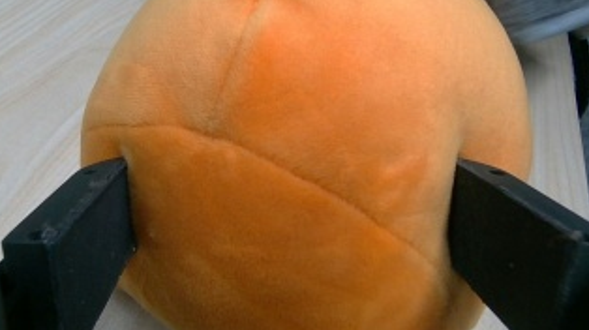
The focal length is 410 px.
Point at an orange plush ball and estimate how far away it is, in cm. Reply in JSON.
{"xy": [302, 162], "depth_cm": 7.6}
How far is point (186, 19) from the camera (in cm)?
8.6
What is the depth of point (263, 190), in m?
0.08
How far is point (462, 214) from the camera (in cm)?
8.3
